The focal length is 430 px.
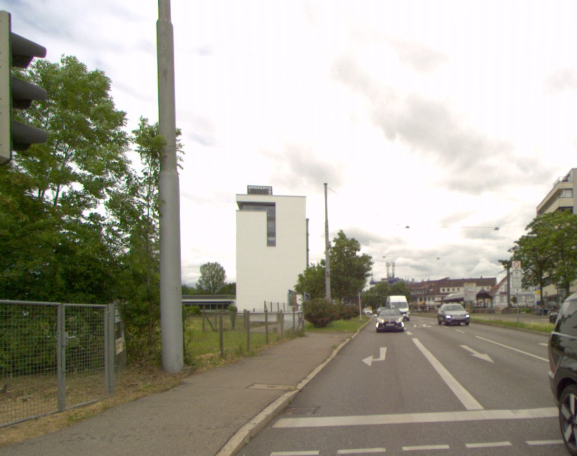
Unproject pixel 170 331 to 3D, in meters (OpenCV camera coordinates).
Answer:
(-2.23, 2.10, 9.18)

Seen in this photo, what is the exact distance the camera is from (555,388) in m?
3.83

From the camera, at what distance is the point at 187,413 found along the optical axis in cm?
677

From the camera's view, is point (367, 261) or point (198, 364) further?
point (367, 261)

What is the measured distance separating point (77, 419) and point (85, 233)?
160 inches

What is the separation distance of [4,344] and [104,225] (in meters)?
2.69

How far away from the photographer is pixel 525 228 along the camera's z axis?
49.5m

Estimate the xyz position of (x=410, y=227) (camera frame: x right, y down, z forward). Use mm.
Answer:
(12761, -180, 44224)

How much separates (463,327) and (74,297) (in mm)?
23573

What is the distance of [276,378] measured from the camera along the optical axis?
10011 mm

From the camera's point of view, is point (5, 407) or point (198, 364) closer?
point (5, 407)

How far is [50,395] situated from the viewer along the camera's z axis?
642 centimetres

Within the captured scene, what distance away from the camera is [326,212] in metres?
35.9

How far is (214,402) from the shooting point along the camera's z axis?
24.4ft

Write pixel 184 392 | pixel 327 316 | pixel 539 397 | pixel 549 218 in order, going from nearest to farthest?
pixel 539 397, pixel 184 392, pixel 327 316, pixel 549 218

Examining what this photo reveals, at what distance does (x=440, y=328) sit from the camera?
87.6ft

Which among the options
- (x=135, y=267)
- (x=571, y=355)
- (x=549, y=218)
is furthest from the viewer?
(x=549, y=218)

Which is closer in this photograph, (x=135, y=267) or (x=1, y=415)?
(x=1, y=415)

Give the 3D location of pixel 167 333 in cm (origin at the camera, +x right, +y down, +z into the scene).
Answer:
(-230, 214, 918)

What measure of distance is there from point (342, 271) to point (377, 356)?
25.6 m

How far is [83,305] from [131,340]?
1092 millimetres

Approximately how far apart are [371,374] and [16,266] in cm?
721

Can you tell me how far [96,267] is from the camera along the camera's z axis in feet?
33.8
